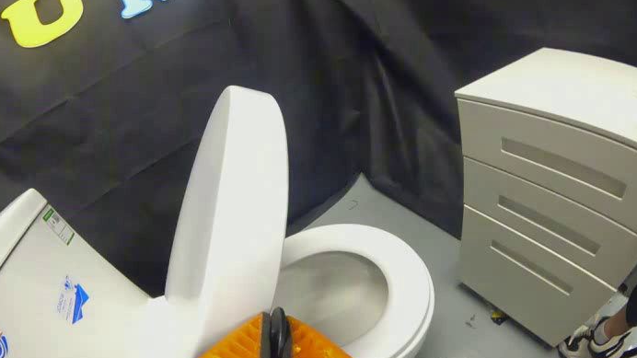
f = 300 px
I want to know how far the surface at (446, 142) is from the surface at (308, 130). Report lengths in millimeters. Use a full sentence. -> The surface at (308, 130) lies at a distance from the surface at (446, 142) of about 511mm.
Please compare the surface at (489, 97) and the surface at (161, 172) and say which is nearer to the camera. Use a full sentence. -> Of the surface at (489, 97) and the surface at (161, 172), nearest the camera position is the surface at (489, 97).
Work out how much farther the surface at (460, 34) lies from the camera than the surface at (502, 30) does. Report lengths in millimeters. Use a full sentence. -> Taking the surface at (502, 30) as the reference, the surface at (460, 34) is farther away by 116mm.
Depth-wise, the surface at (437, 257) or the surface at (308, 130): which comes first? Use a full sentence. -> Of the surface at (437, 257) and the surface at (308, 130), nearest the camera position is the surface at (437, 257).
